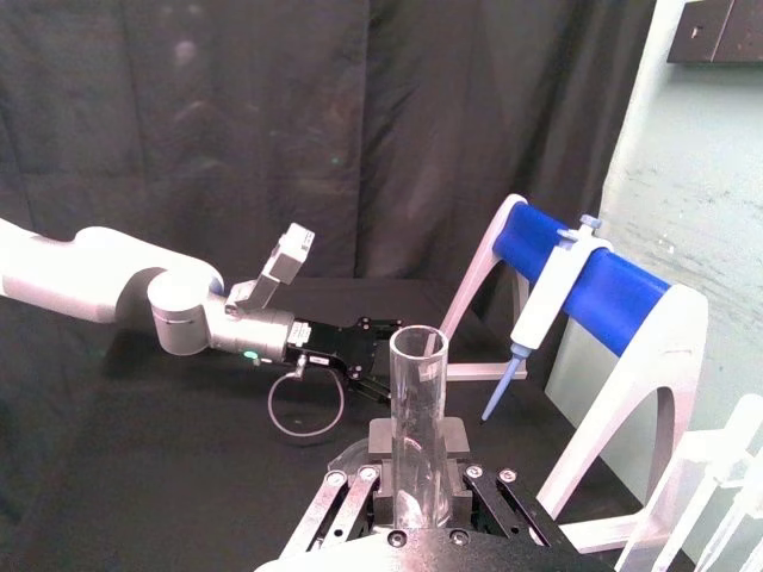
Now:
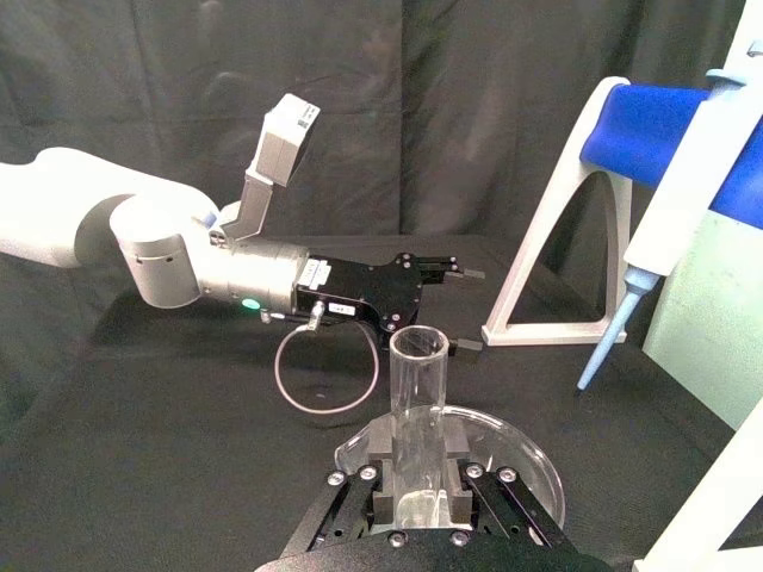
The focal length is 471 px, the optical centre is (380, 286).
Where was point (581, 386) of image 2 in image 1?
[484, 418]
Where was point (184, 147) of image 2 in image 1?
[170, 199]
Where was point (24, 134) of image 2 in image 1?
[21, 179]
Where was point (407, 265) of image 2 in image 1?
[366, 327]
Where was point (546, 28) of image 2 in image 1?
[478, 121]
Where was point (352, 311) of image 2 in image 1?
[326, 362]
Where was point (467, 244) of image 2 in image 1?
[411, 288]
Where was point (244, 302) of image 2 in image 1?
[246, 353]
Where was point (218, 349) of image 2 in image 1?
[212, 383]
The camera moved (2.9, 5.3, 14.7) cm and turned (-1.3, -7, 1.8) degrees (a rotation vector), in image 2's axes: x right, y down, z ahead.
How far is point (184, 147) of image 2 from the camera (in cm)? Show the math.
In image 1: (170, 199)
Lens distortion: small
Without the rotation = (170, 199) rotated by (1.3, 7, -1.8) degrees = (232, 198)
Disparity in y = 198 − 147 = 51 px
Pixels from centre = 198 − 286 = -88 px
Depth = (focal length × move down − pixels from centre × move ahead) ÷ disparity = (471 × 5.3 − (-88) × 14.7) ÷ 51 = (2496.3 − (-1293.6)) ÷ 51 = 3789.9 ÷ 51 = 74.3 cm
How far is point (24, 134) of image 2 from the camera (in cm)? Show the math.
In image 1: (21, 179)
Lens distortion: small
Without the rotation = (21, 179) rotated by (1.3, 7, -1.8) degrees = (100, 186)
Disparity in x = 100 − 24 = 76 px
Pixels from centre = 100 − 380 = -280 px
Depth = (focal length × move right − pixels from centre × move ahead) ÷ disparity = (471 × 2.9 − (-280) × 14.7) ÷ 76 = (1365.9 − (-4116)) ÷ 76 = 5481.9 ÷ 76 = 72.1 cm
